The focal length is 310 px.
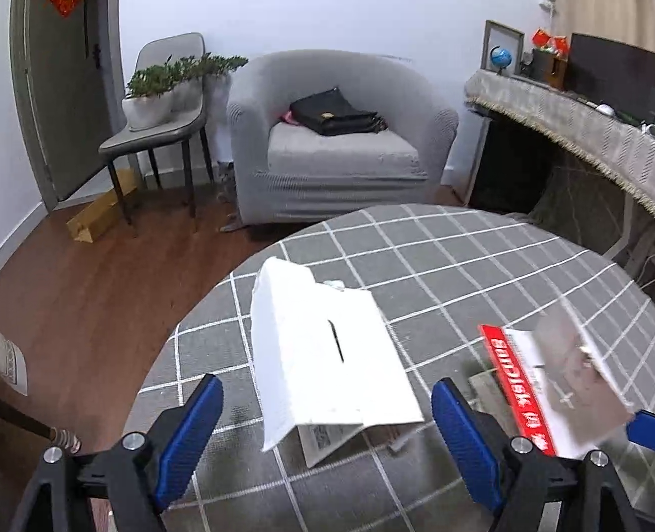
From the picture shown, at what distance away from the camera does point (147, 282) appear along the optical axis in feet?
3.072

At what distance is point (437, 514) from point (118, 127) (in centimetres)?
303.1

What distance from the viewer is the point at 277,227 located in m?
1.186

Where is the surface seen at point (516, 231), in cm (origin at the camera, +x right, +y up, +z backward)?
(19.4, 4.0, -27.6)

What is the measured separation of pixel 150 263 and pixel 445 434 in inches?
45.55

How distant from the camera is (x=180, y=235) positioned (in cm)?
115.0

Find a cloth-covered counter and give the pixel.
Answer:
(630, 150)

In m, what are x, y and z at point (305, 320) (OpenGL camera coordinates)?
(-0.008, -0.020, -0.112)

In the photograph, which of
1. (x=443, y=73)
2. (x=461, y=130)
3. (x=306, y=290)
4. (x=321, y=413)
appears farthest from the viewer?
(x=461, y=130)

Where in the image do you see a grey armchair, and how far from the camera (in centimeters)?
(343, 150), 89.6 centimeters

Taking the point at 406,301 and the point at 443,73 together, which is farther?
the point at 443,73

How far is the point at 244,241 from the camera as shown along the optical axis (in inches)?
43.92

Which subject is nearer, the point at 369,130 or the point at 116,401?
the point at 116,401

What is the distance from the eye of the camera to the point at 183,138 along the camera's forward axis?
37.38 inches

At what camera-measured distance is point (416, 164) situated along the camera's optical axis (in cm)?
92.9

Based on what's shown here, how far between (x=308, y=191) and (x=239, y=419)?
2.848ft

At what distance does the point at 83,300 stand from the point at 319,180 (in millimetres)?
928

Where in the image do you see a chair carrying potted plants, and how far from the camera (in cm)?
[162,115], 99.1 cm

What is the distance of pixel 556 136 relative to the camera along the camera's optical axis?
31.11 inches

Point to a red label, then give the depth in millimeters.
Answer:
[518,388], 104 millimeters

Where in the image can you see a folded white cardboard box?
(328,361)

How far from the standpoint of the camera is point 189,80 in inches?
40.22
